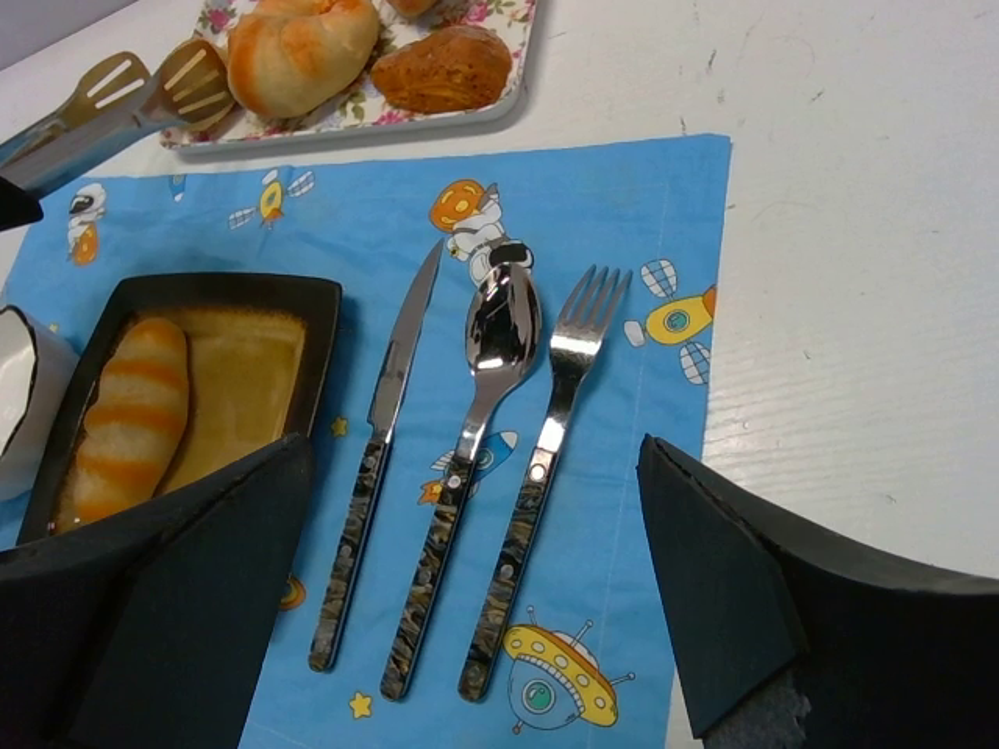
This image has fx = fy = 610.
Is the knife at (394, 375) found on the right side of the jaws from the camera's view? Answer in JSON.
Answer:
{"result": false}
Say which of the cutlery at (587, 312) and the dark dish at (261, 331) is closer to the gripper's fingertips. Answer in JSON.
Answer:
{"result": "cutlery"}
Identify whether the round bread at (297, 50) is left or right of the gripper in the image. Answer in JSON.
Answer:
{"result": "left"}
